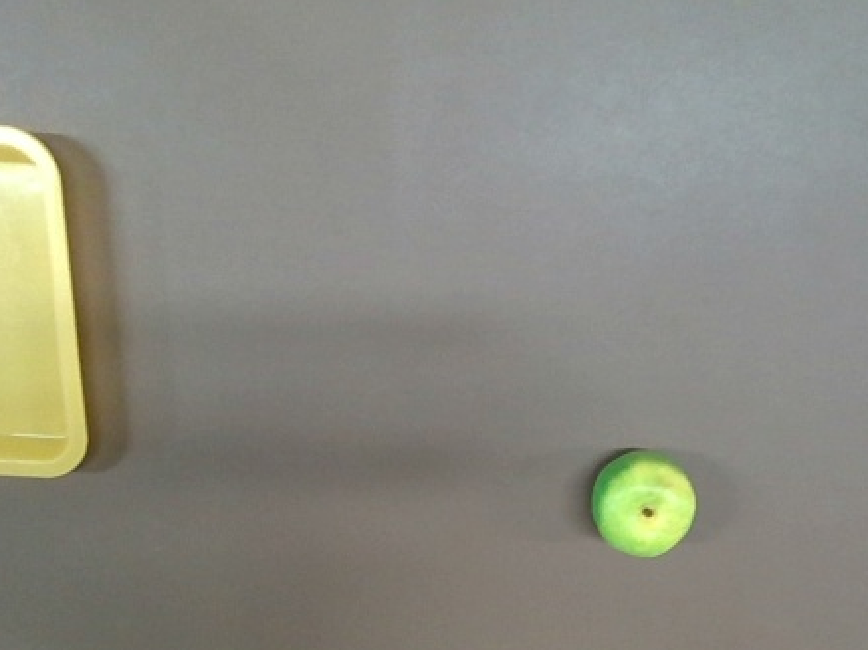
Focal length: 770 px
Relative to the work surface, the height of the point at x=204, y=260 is 0.0cm.
